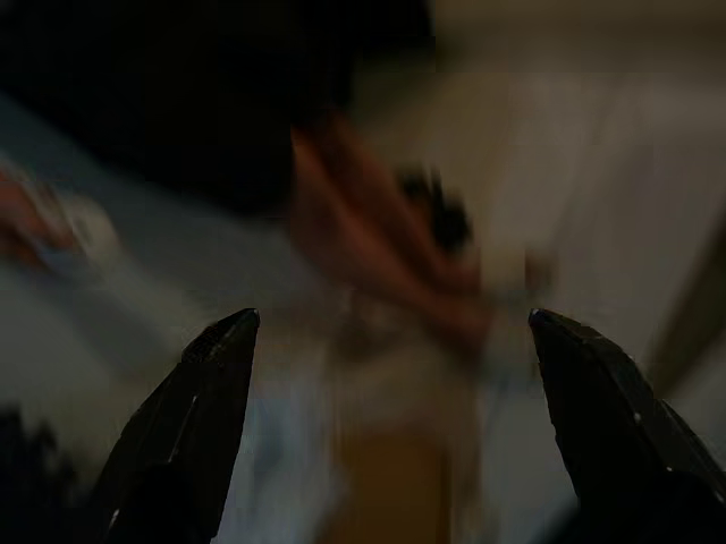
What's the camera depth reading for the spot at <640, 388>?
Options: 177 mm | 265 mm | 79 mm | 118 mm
79 mm
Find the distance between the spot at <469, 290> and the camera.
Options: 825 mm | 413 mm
825 mm
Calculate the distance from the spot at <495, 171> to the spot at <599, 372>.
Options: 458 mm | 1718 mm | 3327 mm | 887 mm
887 mm
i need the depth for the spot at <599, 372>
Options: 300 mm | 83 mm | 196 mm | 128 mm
83 mm
